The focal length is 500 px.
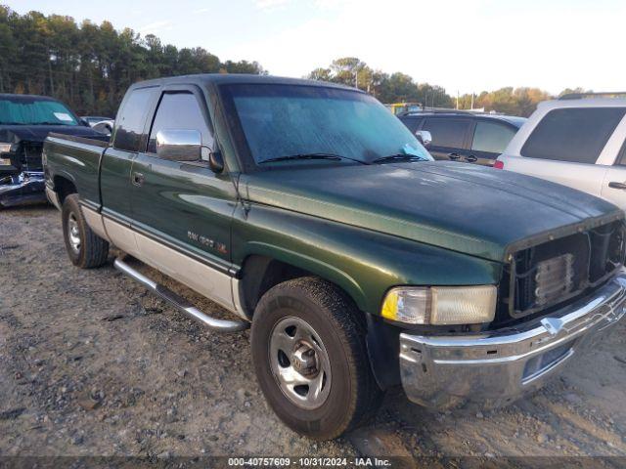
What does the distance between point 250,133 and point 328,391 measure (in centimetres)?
158

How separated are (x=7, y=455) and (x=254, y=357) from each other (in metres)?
1.30

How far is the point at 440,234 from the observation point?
2.21m

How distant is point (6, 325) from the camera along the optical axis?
155 inches

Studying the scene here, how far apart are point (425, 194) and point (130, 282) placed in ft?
11.4

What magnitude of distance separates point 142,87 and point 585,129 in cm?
416

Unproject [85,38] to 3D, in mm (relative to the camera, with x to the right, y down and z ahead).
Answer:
(-27622, -23820, 61000)

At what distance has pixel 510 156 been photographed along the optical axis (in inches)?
210

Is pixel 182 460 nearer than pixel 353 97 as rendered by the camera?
Yes

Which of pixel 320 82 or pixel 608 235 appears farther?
pixel 320 82

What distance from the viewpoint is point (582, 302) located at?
252cm

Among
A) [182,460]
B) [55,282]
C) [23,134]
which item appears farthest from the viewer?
[23,134]

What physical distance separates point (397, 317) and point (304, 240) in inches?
24.3

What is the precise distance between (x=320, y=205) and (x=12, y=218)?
704cm

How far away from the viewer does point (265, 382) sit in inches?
112

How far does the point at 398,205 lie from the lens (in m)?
2.41

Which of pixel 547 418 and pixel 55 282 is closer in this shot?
pixel 547 418

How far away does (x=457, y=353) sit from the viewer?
80.9 inches

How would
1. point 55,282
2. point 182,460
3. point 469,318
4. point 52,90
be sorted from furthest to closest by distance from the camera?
point 52,90 → point 55,282 → point 182,460 → point 469,318

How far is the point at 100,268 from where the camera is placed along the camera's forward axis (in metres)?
5.41

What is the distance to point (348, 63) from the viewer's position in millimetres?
79750

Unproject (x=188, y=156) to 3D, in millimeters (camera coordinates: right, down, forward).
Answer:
(-748, -467, 3014)

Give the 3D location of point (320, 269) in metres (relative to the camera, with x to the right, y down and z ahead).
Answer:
(0.04, 0.17, 2.40)
